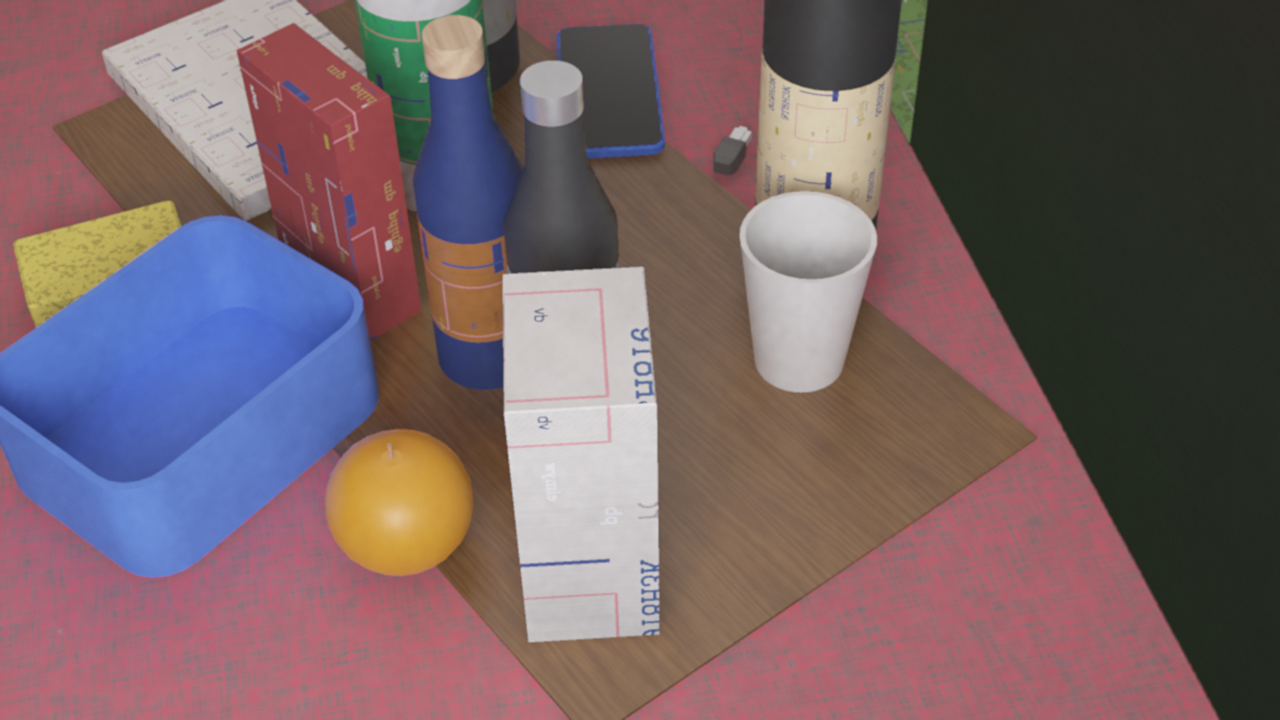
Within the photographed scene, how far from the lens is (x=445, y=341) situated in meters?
1.00

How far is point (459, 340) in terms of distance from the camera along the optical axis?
99.1cm

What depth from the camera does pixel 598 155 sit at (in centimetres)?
115.9

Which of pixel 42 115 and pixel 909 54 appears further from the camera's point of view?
pixel 909 54

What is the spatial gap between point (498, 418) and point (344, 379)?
9.3 centimetres

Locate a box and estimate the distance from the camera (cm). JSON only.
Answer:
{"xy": [332, 169], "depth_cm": 95.5}

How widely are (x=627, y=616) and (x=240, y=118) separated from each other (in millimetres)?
484

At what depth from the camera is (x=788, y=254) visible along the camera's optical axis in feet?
3.31

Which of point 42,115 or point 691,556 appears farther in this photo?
point 42,115

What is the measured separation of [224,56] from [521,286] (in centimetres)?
49.0

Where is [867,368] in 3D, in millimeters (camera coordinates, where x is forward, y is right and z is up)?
(1025, 134, -5)

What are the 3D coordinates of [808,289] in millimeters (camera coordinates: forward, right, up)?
(938, 91, 38)

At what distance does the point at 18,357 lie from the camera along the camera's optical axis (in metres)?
0.95

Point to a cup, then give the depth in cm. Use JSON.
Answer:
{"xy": [804, 310], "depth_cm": 95.3}

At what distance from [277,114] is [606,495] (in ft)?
1.05

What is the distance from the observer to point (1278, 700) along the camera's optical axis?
1.19 m

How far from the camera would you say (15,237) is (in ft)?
3.67

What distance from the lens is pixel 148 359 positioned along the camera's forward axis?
40.67 inches

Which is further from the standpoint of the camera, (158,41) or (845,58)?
(158,41)
